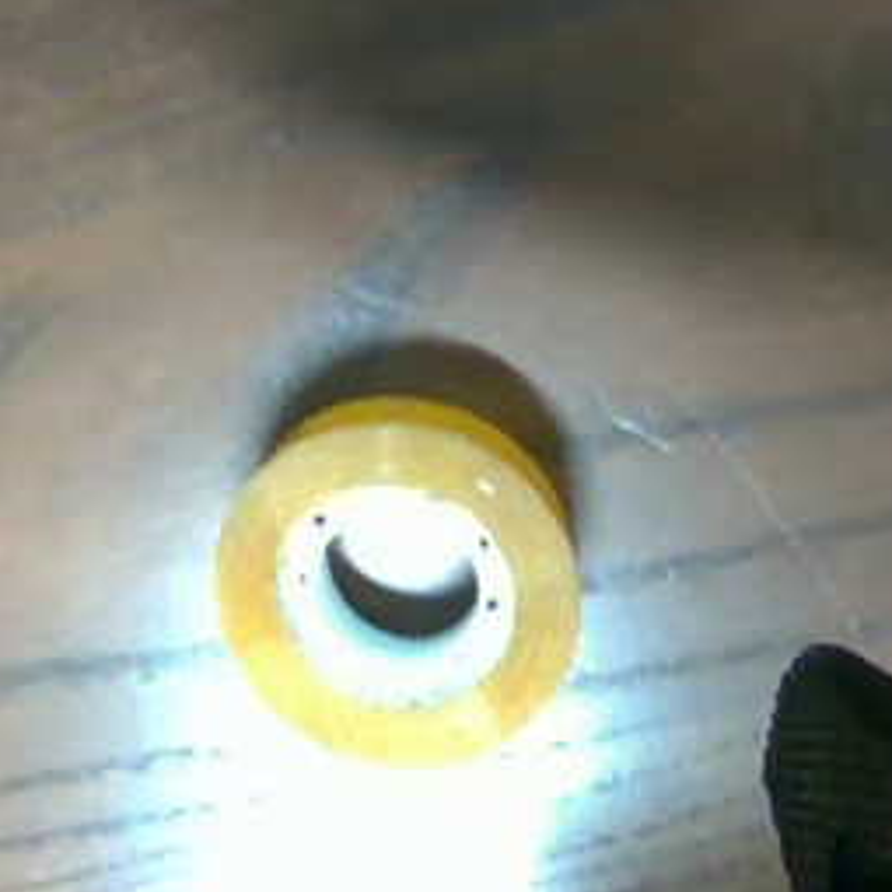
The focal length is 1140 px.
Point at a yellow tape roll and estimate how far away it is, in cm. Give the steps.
Position in the image: (397, 470)
Endpoints: (218, 582), (575, 582)
Span in the image = 575 - 218 = 357 px
True span ≈ 5.4 cm
Distance from the camera = focal length * true span / span in the image = 1140 * 5.4 / 357 = 17.2 cm
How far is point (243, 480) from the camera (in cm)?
19.3
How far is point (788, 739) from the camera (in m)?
0.093
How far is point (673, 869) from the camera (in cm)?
18.9
